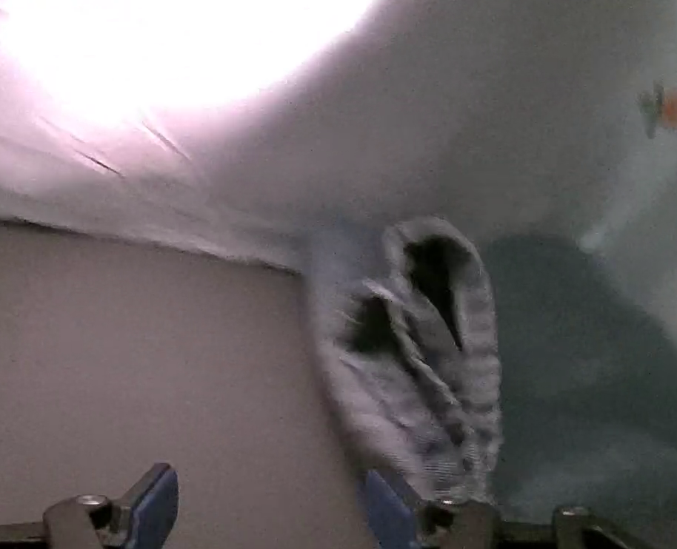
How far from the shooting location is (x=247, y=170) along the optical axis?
263 mm

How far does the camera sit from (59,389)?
0.663 ft

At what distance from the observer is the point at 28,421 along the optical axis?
18.5cm

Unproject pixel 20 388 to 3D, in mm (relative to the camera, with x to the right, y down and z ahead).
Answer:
(-128, 44, 192)

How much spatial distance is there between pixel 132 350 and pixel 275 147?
115 millimetres

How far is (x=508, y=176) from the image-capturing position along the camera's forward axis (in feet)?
0.969

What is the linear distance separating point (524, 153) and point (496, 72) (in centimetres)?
5.9

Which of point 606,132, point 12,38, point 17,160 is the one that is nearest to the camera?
point 12,38

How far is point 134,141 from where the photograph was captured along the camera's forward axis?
0.233m

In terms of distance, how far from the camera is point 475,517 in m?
0.090

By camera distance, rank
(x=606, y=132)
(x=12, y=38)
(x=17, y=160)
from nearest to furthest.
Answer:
(x=12, y=38)
(x=17, y=160)
(x=606, y=132)

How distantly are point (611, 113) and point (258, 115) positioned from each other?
0.187 m

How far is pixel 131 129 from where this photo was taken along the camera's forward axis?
0.228m

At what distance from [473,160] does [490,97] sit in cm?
4.0

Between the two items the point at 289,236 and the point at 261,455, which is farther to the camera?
the point at 289,236

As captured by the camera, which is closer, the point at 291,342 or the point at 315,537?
the point at 315,537

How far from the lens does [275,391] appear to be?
0.262 metres

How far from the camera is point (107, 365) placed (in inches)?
8.78

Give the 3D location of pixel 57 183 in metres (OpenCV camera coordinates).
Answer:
(-0.133, -0.047, 0.239)

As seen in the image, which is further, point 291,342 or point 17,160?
point 291,342

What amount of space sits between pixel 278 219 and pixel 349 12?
121 mm

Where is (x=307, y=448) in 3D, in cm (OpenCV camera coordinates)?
(-1.3, 8.0, 24.6)

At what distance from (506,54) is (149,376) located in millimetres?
218
